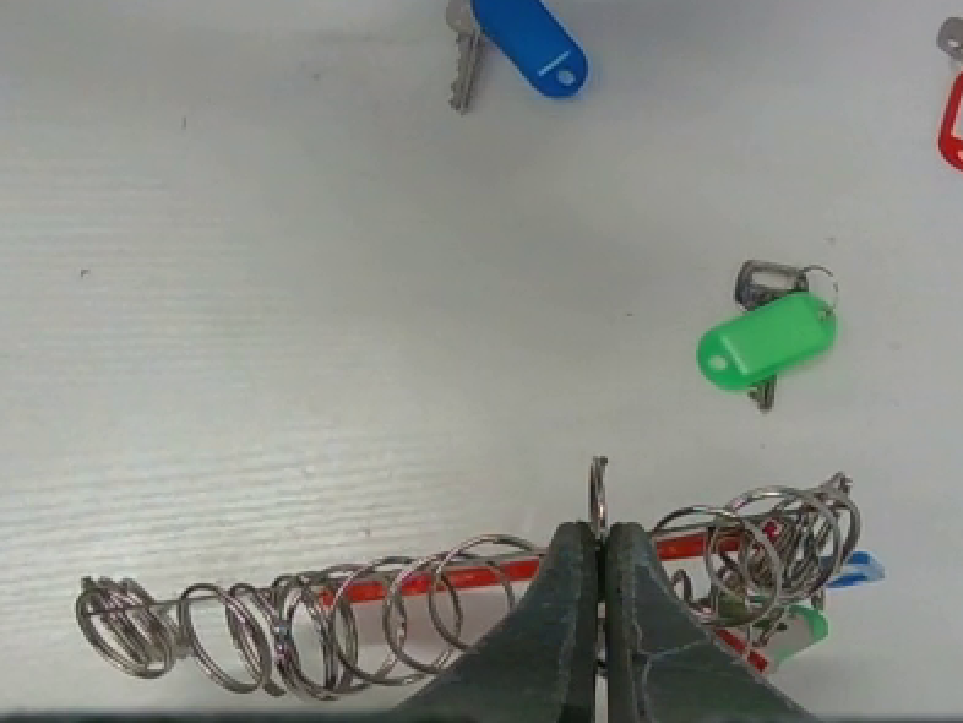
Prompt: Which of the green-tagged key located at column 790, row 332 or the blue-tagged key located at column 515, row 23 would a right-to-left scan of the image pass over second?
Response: the blue-tagged key

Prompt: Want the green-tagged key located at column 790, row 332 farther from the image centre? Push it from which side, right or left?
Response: left

